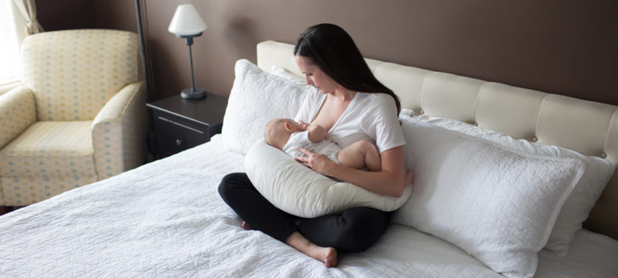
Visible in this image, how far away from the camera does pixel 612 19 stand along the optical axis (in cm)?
150

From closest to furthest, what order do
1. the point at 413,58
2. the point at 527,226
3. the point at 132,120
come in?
the point at 527,226 < the point at 413,58 < the point at 132,120

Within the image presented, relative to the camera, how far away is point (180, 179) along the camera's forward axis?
1.80m

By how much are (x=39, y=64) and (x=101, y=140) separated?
0.91 m

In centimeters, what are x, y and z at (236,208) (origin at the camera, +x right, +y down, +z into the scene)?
(-24, 23, 155)

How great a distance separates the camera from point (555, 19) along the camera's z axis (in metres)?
1.61

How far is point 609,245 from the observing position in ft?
4.66

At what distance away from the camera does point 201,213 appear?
1.57 meters

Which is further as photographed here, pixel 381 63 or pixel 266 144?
pixel 381 63

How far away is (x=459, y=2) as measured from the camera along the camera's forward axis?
182cm

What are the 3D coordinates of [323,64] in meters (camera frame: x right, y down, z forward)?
(0.05, -0.25, 1.53)

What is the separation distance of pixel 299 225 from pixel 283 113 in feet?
1.81

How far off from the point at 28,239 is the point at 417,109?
1.47 meters

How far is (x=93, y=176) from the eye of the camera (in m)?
2.42

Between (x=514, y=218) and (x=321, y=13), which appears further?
(x=321, y=13)

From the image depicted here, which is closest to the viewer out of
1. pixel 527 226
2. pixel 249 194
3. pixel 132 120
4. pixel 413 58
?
pixel 527 226

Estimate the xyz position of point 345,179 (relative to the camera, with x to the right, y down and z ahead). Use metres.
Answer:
(0.12, 0.13, 1.47)

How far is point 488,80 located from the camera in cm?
183

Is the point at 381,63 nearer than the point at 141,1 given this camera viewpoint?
Yes

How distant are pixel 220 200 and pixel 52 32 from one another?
6.68ft

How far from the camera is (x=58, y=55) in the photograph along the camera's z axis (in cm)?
286

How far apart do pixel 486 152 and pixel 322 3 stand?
3.95 feet

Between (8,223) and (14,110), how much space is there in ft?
4.36
